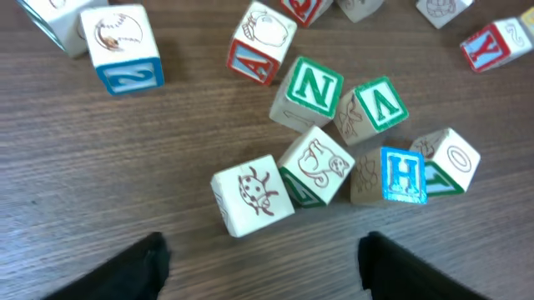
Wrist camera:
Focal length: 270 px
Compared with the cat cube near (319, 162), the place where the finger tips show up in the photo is lower.
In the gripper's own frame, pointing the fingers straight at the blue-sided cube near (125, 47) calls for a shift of 66 mm left and 60 mm up.
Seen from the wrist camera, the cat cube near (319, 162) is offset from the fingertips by 27 mm right.
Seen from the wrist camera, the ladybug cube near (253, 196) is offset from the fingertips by 6 mm left.
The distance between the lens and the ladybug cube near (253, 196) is 123 mm.
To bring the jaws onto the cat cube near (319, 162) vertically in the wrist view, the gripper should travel 7 mm up.
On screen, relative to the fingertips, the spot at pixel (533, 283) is lower.
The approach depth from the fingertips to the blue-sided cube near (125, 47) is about 63 mm.
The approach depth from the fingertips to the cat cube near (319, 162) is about 49 mm.
